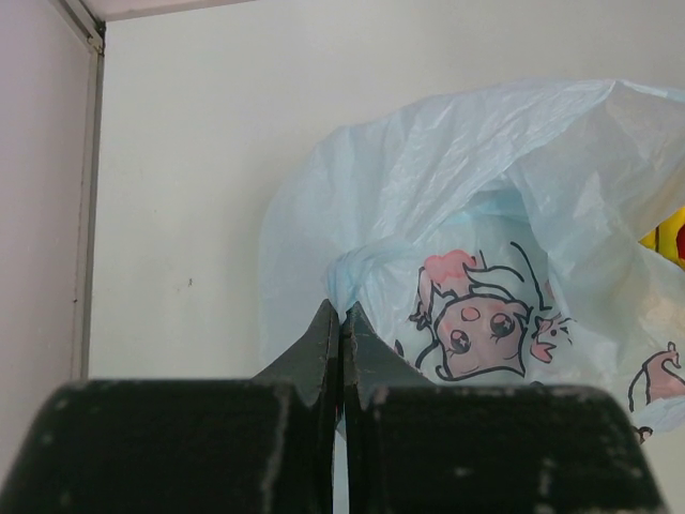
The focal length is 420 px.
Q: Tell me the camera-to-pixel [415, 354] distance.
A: about 0.382 m
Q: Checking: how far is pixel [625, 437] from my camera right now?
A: about 0.032 m
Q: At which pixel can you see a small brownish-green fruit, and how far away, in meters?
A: I don't see the small brownish-green fruit anywhere in the frame.
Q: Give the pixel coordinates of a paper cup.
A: The camera can't see the paper cup from here.
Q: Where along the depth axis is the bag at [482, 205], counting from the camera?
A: about 0.394 m
